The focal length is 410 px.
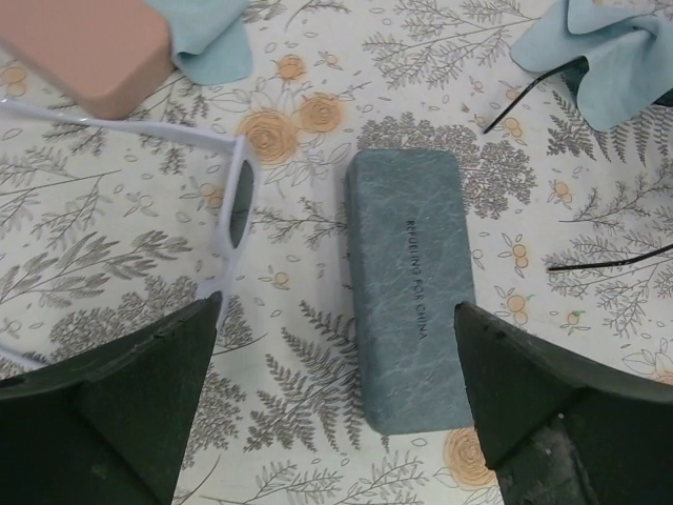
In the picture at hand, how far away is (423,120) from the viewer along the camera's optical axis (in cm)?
28.9

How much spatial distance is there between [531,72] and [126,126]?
0.959 feet

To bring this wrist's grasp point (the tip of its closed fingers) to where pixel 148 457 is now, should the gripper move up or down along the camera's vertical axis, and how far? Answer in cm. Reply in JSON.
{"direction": "down", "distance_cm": 2.9}

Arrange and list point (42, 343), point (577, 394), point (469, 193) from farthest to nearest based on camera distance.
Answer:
point (469, 193) > point (42, 343) > point (577, 394)

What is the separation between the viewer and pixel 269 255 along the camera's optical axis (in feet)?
0.832

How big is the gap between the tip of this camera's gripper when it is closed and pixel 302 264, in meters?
0.109

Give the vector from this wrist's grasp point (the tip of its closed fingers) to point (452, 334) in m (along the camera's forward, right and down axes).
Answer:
(0.077, 0.065, 0.024)

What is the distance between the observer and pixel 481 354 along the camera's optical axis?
0.121 metres

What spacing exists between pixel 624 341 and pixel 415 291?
0.553ft

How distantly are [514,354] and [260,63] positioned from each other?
0.838 ft

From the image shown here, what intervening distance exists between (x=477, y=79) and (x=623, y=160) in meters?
0.128

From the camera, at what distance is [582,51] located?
31.5cm

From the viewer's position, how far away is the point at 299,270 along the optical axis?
254mm

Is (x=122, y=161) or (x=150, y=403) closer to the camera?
(x=150, y=403)

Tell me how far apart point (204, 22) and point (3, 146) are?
14.3 cm

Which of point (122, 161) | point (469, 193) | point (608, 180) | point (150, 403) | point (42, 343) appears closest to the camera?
point (150, 403)

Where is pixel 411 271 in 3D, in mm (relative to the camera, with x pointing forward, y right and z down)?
(229, 41, 9)

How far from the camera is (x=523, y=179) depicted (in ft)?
0.961

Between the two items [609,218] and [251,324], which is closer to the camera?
[251,324]

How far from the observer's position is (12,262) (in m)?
0.229

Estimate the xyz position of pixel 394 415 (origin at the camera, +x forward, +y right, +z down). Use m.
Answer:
(0.213, 0.030, 0.082)

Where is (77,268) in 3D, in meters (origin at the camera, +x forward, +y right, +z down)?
(0.234, -0.150, 0.007)

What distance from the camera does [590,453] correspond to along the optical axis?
0.226 ft

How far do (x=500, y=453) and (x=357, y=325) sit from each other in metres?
0.140

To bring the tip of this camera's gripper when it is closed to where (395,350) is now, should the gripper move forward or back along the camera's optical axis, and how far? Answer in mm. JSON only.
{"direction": "forward", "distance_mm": 70}

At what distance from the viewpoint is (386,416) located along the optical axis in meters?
0.212
